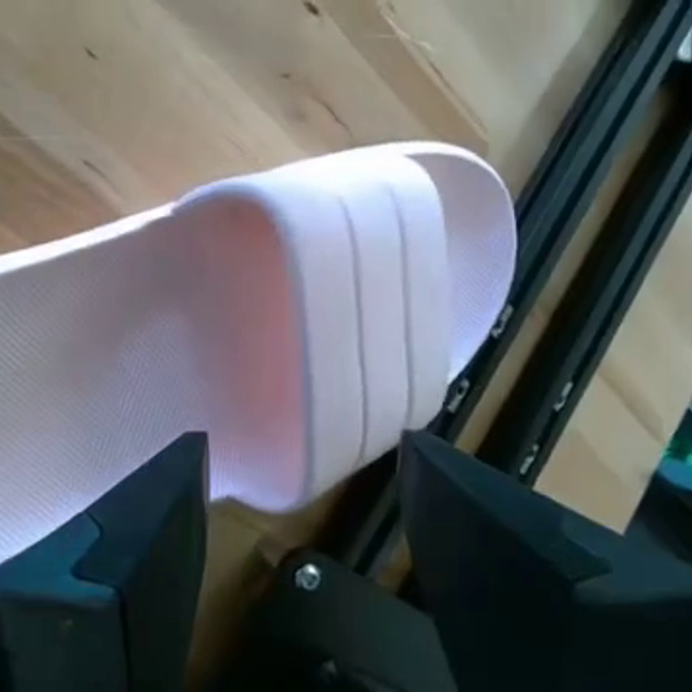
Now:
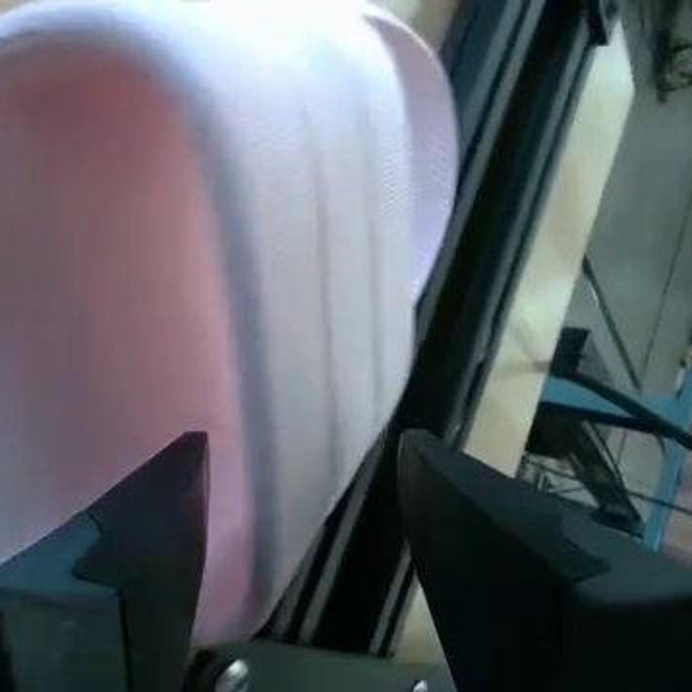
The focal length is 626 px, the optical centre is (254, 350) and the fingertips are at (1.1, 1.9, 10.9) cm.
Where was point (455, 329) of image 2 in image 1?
[536, 379]
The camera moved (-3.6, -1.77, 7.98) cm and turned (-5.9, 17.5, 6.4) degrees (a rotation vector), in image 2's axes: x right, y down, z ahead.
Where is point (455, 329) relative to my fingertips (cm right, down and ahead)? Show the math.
In image 1: (536, 379)
Lens distortion: small
With the camera's turn undone = (536, 379) rotated by (5.9, -17.5, -6.4) degrees = (327, 295)
Disparity in x = 327 - 455 = -128 px
Pixels from centre = 327 - 254 = 73 px
Depth = (focal length * move right - pixels from centre * move ahead) / disparity = (626 * (-3.6) - 73 * 7.98) / (-128) = (-2253.6 - 582.54) / (-128) = -2836.14 / (-128) = 22.2 cm
Right of the camera = (x - centre x) * depth / focal length = (455 - 254) * 22.2 / 626 = 7.1 cm
Down from the camera = (y - centre y) * depth / focal length = (329 - 350) * 22.2 / 626 = -0.7 cm
From the fingertips = (right, down, depth) - fingertips = (7.1, -0.7, 22.2) - (1.1, 1.9, 10.9) = (6.0, -2.6, 11.3) cm
Between the fingers? no
